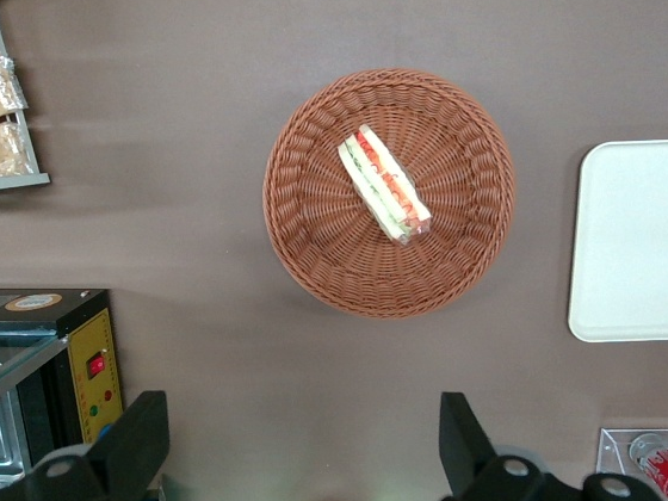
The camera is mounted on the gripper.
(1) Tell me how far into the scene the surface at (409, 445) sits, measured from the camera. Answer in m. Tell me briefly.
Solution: From the viewpoint of this photo, the surface at (409, 445) is 0.682 meters away.
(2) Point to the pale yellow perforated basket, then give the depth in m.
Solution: I don't see the pale yellow perforated basket anywhere in the frame.
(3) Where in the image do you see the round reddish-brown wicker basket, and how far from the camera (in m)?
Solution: (304, 236), 0.596 meters
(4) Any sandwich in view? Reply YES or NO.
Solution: YES
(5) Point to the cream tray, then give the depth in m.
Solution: (649, 239), 0.588 meters
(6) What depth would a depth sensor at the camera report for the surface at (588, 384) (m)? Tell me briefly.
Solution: The camera sees the surface at (588, 384) at a depth of 0.644 meters.
